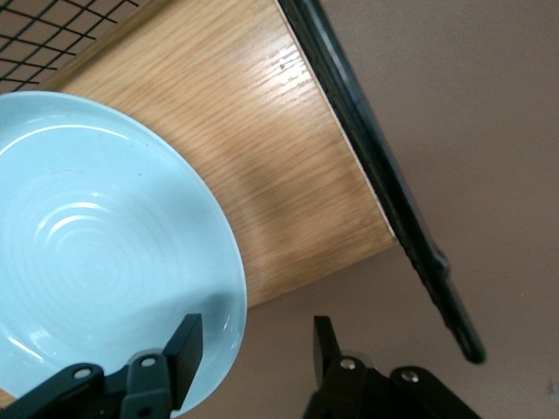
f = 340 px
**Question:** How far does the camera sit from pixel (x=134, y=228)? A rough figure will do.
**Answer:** Approximately 18 centimeters

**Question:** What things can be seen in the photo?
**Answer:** Light blue plate, wooden board, black bar, dark wire grid, black gripper

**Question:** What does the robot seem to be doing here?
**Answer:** The gripper seems to be picking up or putting down a plate.

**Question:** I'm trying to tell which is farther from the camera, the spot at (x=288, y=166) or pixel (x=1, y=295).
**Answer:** Pixel (x=1, y=295)

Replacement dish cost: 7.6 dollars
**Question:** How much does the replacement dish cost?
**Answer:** 7.6 dollars

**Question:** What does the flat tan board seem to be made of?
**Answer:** It seems to be made of wood or a wood-look material.

